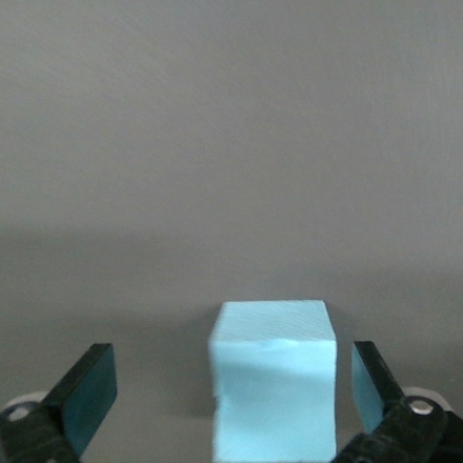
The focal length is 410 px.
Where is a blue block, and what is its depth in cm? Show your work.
Pixel: (268, 378)
Edges: (213, 381), (336, 381)
Span in pixels = 336 - 213 = 123 px
Actual span: about 6.0 cm
Distance from the camera = focal length * actual span / span in pixels = 410 * 6.0 / 123 = 20.0 cm
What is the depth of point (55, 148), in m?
0.24
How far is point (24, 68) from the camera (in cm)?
23.7
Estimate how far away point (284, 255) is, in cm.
24.5
